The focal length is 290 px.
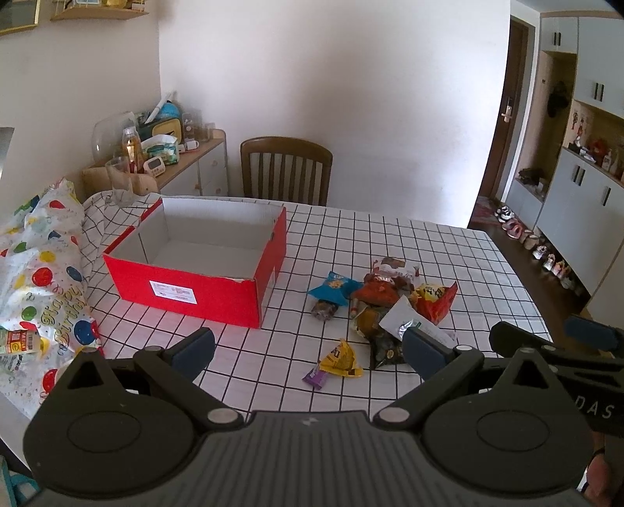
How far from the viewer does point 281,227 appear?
0.51m

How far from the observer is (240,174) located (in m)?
1.36

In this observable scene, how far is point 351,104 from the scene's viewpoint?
1.11 m

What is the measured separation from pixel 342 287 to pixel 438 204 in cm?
110.9

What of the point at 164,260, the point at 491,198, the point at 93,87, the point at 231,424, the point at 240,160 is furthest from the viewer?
the point at 491,198

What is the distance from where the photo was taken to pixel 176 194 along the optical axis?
2.954 feet

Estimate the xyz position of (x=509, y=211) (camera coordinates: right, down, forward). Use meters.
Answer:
(2.003, -0.482, 2.391)

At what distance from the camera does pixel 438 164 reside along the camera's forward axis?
1223mm

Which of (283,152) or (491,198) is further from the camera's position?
(491,198)

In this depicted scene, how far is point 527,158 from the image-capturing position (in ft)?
7.47

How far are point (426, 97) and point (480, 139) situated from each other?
0.33 meters

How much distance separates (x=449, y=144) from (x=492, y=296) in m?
0.92

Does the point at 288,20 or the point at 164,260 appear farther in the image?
the point at 288,20

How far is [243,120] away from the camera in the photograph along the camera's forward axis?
47.50 inches

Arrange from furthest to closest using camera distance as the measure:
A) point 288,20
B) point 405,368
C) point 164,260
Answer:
point 288,20 > point 164,260 > point 405,368

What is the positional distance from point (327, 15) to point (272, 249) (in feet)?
3.50

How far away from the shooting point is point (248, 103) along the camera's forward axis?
1153 millimetres

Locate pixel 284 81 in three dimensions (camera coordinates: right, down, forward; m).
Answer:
(-0.105, -0.766, 1.081)

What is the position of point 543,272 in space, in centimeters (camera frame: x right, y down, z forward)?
(193.4, 9.7, 183.4)

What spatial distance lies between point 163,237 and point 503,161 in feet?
10.62

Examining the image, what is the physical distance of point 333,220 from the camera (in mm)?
707

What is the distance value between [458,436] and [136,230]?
56.0 centimetres

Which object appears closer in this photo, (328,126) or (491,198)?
(328,126)
